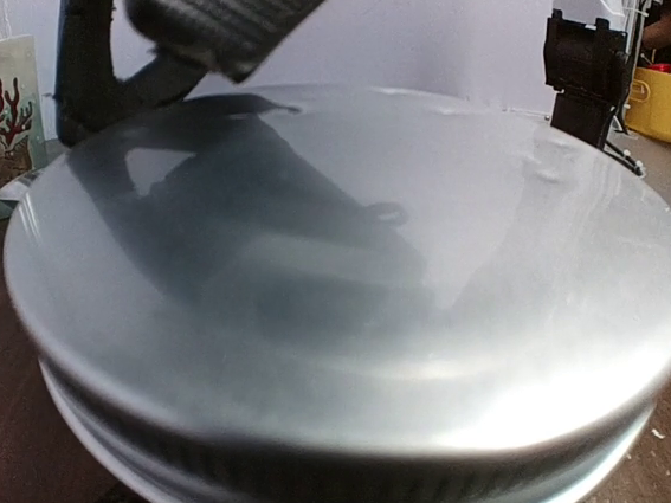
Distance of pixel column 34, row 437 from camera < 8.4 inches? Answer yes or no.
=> yes
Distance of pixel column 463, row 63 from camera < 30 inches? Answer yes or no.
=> yes
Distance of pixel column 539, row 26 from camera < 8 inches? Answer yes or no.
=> no
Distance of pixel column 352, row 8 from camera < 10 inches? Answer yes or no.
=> no
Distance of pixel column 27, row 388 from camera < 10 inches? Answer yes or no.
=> yes
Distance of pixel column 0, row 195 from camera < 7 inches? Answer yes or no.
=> no
